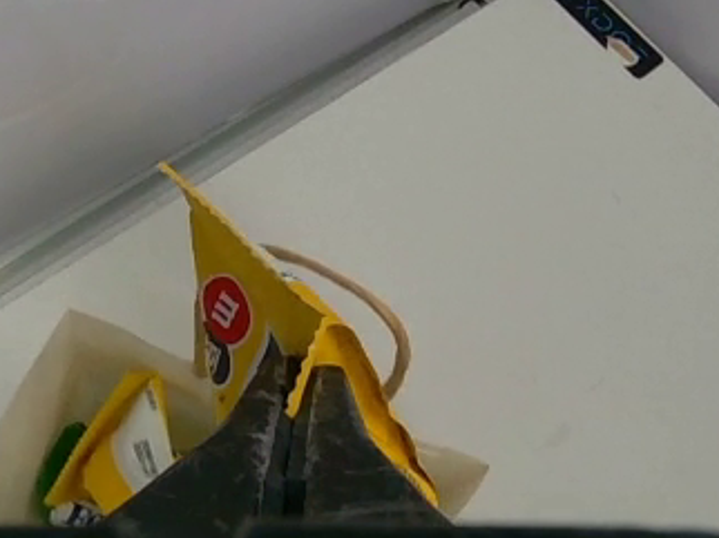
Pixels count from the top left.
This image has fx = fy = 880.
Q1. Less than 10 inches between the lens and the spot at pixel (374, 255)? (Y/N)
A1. N

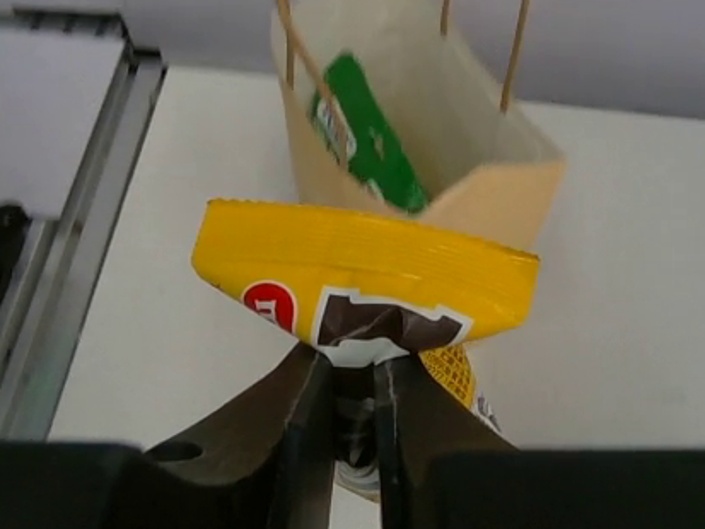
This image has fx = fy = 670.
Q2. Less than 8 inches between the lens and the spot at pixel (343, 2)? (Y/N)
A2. N

